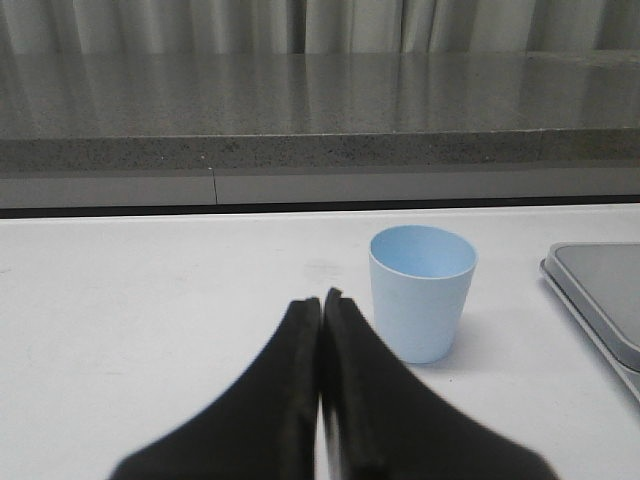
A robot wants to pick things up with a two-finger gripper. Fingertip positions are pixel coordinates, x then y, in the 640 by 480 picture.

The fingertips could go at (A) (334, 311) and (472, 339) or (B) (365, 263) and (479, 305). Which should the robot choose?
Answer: B

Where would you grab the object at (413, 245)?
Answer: [[357, 273], [483, 289]]

